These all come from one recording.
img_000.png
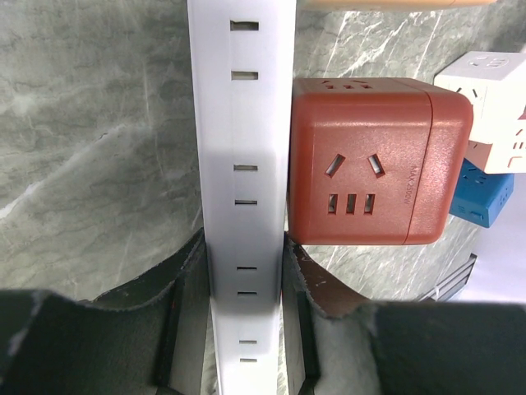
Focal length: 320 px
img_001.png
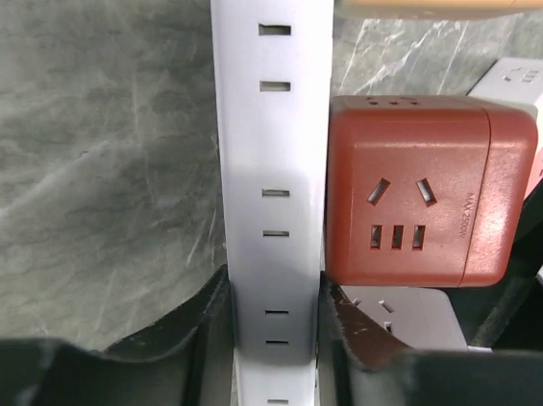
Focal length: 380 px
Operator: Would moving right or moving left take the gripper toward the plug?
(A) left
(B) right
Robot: B
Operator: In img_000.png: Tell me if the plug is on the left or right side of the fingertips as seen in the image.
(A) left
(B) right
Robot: B
